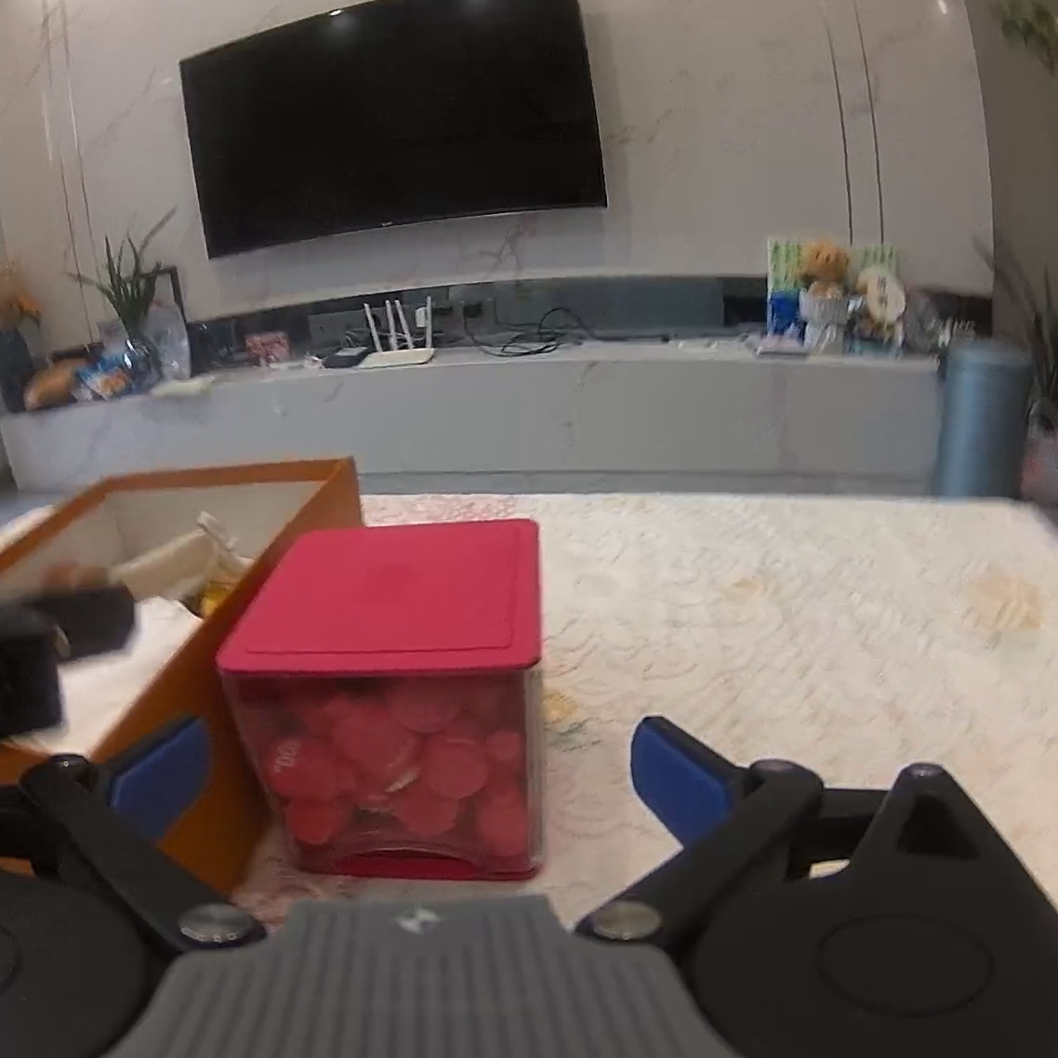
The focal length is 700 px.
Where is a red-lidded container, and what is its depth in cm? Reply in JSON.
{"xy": [396, 684], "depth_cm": 21.4}
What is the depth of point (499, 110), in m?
1.538
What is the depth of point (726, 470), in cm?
166.5
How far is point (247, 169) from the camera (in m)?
1.792
